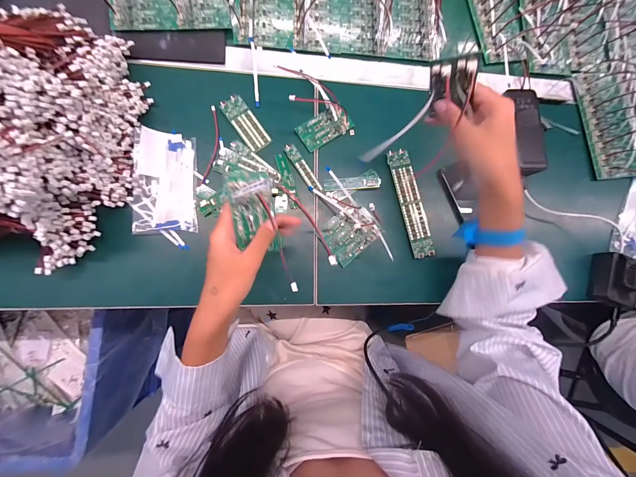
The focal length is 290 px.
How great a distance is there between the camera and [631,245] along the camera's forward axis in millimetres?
492

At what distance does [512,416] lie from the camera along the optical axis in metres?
0.272

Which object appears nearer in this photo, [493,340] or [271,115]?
[493,340]

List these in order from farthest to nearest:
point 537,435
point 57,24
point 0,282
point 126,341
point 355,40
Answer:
point 126,341 → point 355,40 → point 0,282 → point 57,24 → point 537,435

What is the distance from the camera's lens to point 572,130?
19.49 inches

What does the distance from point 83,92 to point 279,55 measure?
0.268 m

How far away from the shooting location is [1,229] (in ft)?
1.121

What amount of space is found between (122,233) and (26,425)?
18.54 inches

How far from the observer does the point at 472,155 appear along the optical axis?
31.5 centimetres

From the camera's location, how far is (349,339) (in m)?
0.524

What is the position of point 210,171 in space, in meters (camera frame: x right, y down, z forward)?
(-0.153, -0.096, 0.412)

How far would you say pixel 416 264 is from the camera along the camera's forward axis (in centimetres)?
43.5

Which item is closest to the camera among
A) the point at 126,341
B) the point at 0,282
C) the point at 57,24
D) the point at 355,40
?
the point at 57,24

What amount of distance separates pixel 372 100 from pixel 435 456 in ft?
1.600

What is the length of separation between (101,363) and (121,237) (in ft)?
0.910

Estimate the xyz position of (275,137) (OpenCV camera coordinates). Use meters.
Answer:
(-0.064, -0.152, 0.431)

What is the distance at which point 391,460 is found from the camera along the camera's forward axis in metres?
0.237

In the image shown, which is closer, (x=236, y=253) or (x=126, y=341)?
(x=236, y=253)

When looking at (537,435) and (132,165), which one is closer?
(537,435)

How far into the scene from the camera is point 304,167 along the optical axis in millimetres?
429

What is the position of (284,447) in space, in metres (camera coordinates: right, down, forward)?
(-0.030, 0.188, 0.263)

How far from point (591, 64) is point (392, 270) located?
0.495 m

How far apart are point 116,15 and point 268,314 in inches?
19.62
